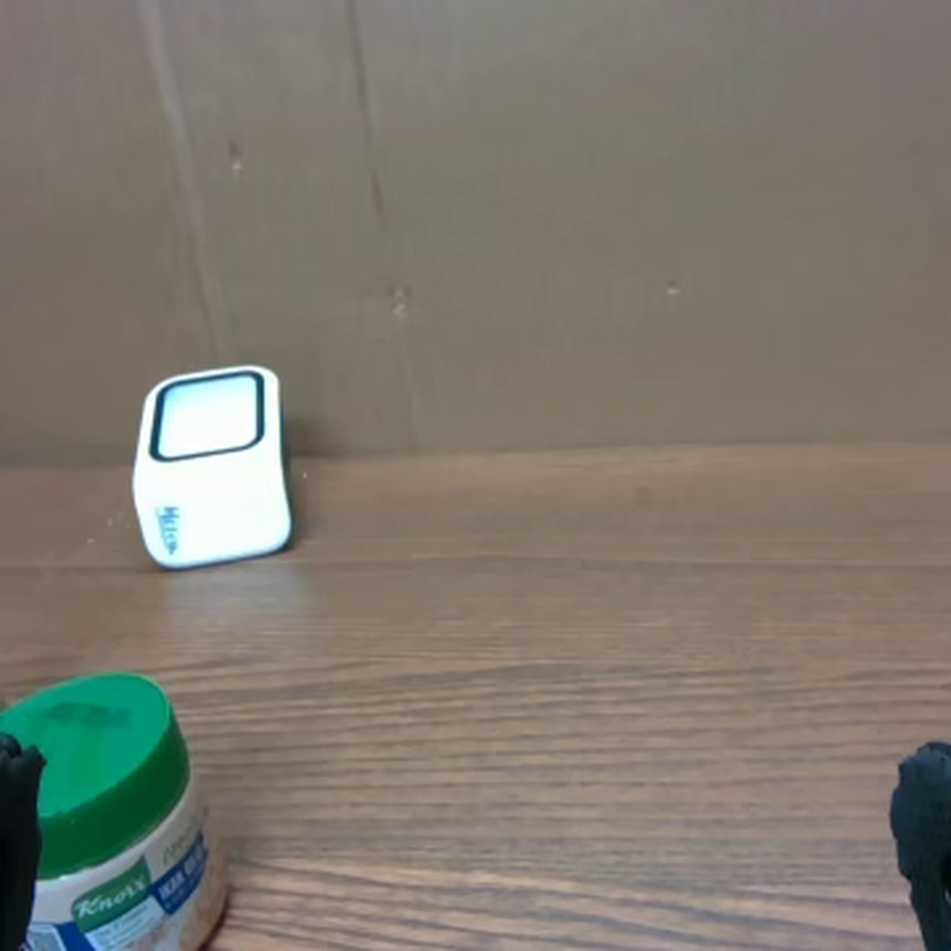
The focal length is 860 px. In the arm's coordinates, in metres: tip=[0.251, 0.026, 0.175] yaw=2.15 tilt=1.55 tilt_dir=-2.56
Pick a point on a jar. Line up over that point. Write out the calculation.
Jar: at (130, 888)
Where the gripper would land: below the picture
Offset right in the picture ≈ -0.124 m
Offset up in the picture ≈ 0.107 m
Picture right, in the arm's axes = (cos(yaw), sin(yaw)) = (cos(2.15), sin(2.15)) = (-0.547, 0.837)
Picture up, in the arm's axes = (-sin(yaw), cos(yaw)) = (-0.837, -0.547)
Move = offset right × picture right + offset up × picture up = -0.124 × (-0.547, 0.837) + 0.107 × (-0.837, -0.547) = (-0.022, -0.162) m
Target = tip + move = (0.251, 0.026) + (-0.022, -0.162) = (0.229, -0.136) m
Distance to move = √((-0.022)² + (-0.162)²) = 0.163 m
Lined up to begin with (within 0.02 m)? 0.163 ≥ 0.02, so no
